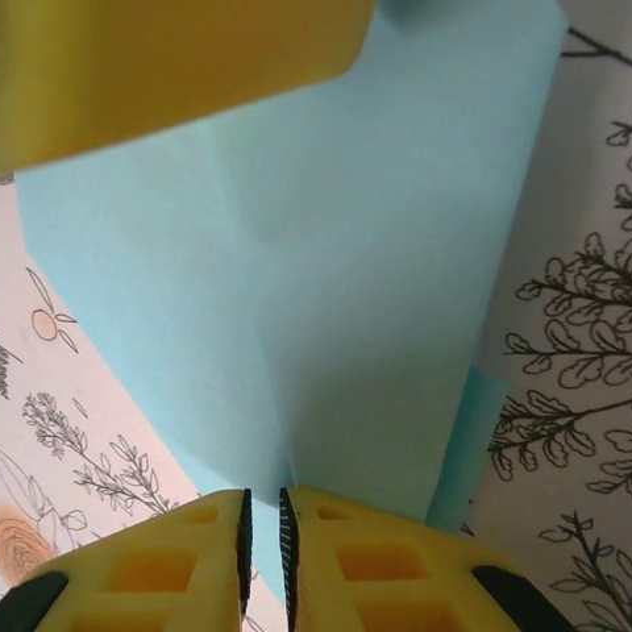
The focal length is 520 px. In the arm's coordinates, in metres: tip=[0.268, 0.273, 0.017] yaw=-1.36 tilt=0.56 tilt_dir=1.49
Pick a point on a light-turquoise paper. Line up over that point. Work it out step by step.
Light-turquoise paper: at (274, 263)
Going straight down, the gripper lands at: (282, 495)
Gap right in the picture ≈ -0.001 m
Gap up in the picture ≈ 0.045 m
Picture right, in the arm's axes = (cos(yaw), sin(yaw)) = (cos(-1.36), sin(-1.36)) = (0.209, -0.978)
Picture up, in the arm's axes = (-sin(yaw), cos(yaw)) = (0.978, 0.209)
Move = gap right × picture right + gap up × picture up = -0.001 × (0.209, -0.978) + 0.045 × (0.978, 0.209) = (0.044, 0.010) m
Target = tip + move = (0.268, 0.273) + (0.044, 0.010) = (0.312, 0.283) m
Length of the move = √(0.044² + 0.010²) = 0.045 m
Lined up before the move (within 0.02 m)? 0.045 ≥ 0.02, so no
